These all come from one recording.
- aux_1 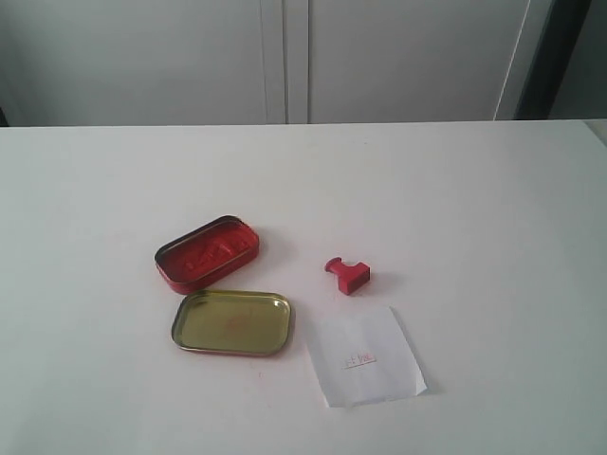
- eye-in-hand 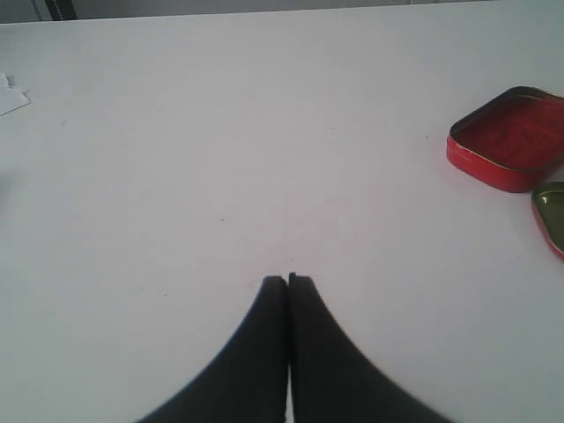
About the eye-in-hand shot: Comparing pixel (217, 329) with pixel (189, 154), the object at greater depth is pixel (189, 154).
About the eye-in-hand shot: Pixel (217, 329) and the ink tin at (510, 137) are 280mm apart.
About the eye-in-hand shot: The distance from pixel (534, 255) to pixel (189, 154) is 283mm.
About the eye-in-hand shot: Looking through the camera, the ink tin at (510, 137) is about 362mm away.
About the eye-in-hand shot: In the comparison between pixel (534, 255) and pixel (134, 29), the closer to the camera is pixel (534, 255).
